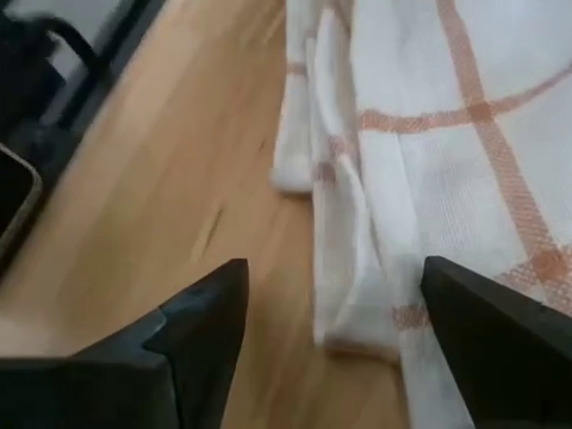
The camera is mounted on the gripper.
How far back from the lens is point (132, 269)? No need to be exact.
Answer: 0.12 m
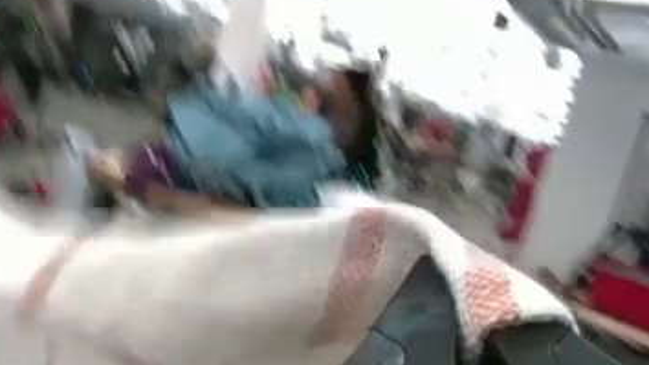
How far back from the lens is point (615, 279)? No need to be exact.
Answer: 2.75 m
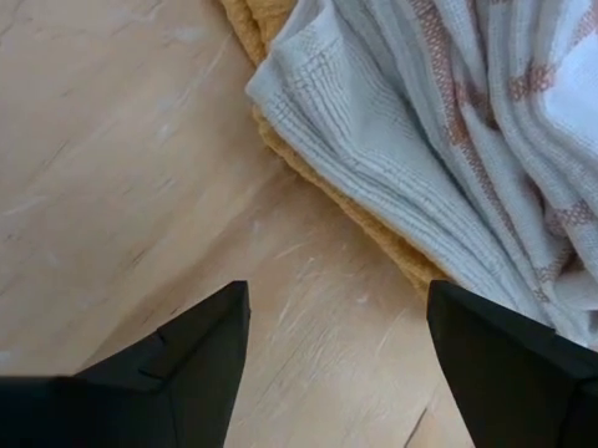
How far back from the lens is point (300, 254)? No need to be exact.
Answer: 0.15 m
